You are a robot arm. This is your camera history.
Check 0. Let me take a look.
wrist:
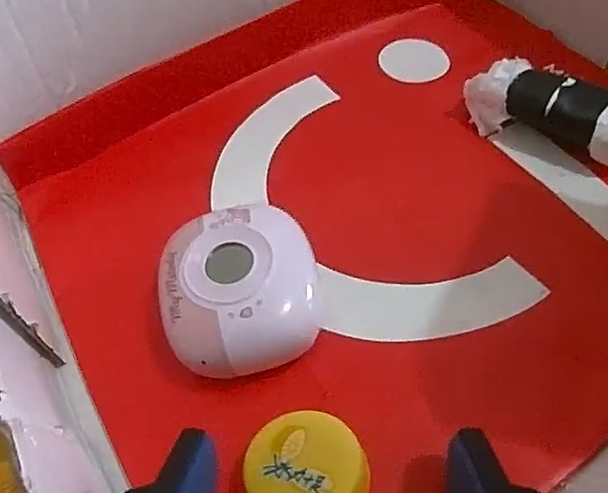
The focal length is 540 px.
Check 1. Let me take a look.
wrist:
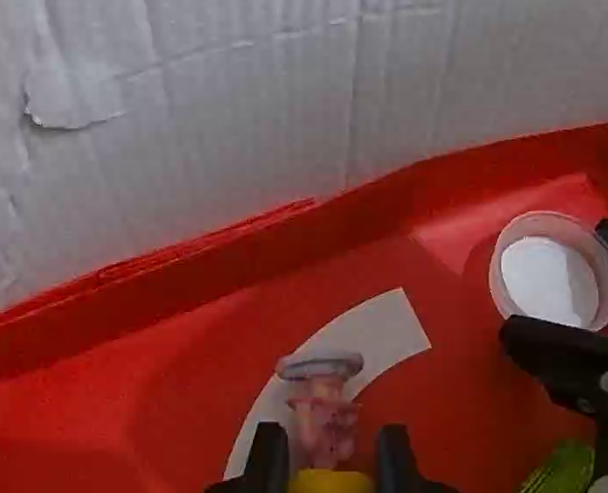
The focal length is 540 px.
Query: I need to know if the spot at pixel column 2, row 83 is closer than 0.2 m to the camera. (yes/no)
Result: Yes.
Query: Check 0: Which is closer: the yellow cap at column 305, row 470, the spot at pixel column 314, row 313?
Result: The yellow cap at column 305, row 470.
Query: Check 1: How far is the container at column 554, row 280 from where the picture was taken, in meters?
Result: 0.157 m.
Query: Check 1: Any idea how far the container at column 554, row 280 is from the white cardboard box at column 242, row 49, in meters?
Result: 0.119 m.
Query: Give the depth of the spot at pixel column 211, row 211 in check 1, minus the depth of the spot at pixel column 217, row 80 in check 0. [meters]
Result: -0.104 m.
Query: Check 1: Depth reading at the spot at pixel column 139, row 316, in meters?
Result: 0.137 m.
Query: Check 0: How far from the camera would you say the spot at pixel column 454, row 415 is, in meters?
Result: 0.139 m.
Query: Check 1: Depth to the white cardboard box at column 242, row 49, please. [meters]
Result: 0.095 m.
